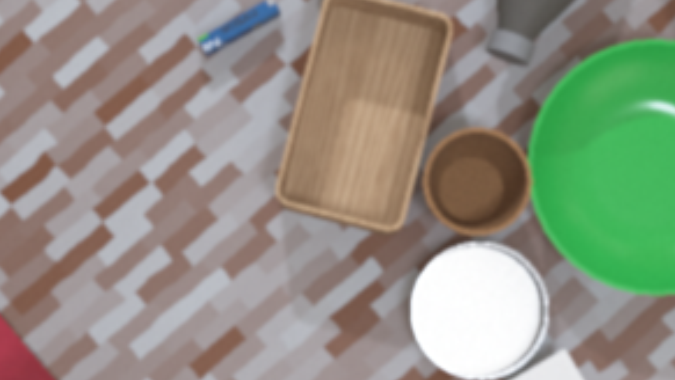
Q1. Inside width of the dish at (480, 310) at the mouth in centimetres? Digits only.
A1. 8.4

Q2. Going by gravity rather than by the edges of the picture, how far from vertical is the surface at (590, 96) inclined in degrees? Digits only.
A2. 52

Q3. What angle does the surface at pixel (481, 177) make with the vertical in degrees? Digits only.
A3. 89

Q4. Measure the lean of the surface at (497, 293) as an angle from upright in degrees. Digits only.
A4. 90

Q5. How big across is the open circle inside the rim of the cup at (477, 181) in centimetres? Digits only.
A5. 6.2

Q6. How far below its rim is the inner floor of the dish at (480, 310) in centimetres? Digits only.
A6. 2.5

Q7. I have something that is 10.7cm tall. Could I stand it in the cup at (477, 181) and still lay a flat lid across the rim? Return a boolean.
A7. false

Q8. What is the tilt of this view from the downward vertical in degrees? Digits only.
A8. 5

